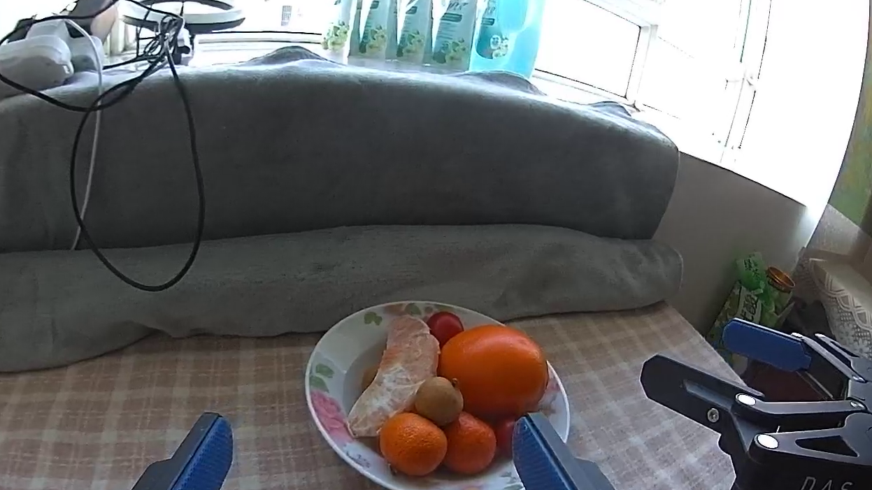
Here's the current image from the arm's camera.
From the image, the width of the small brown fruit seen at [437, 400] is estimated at 1.1 in.
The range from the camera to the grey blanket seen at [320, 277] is 12.7 in.
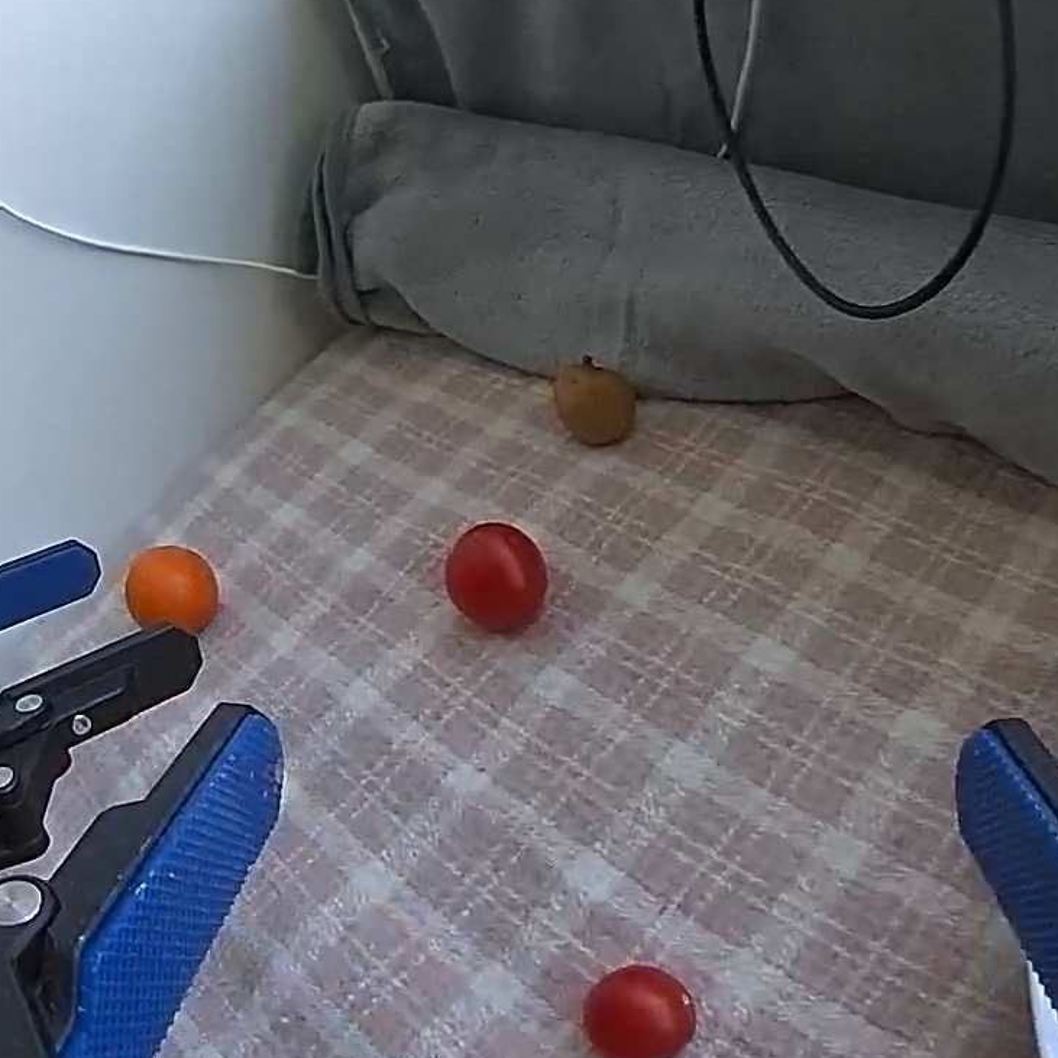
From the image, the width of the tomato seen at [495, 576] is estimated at 1.3 in.
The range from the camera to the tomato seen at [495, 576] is 10.4 in.
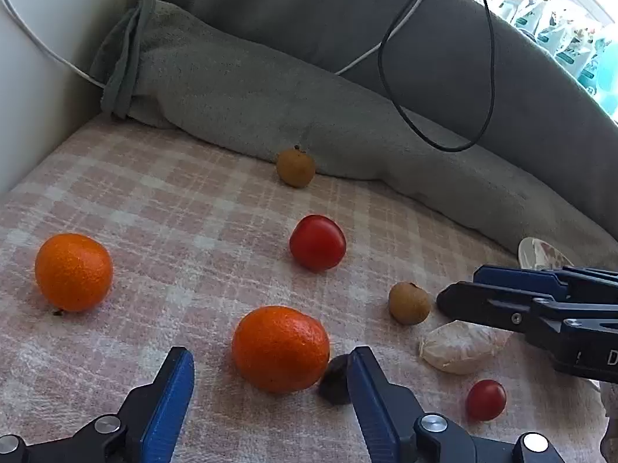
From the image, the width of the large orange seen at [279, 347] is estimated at 1.5 in.
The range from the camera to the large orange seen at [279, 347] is 5.3 in.
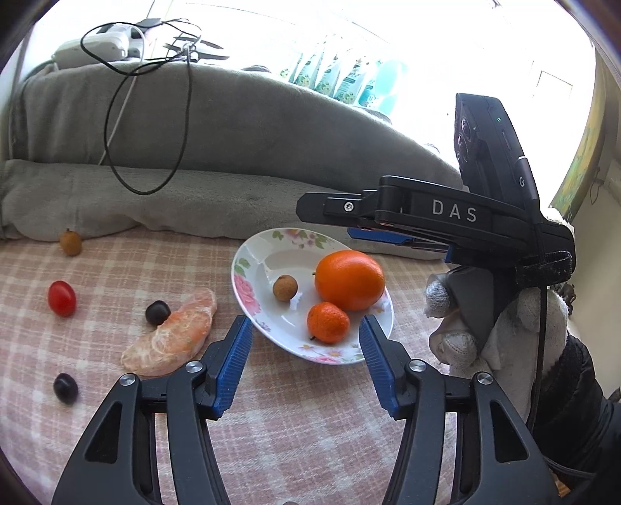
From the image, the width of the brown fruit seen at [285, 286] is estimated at 1.0 in.
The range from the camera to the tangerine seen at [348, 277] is 9.0 in.
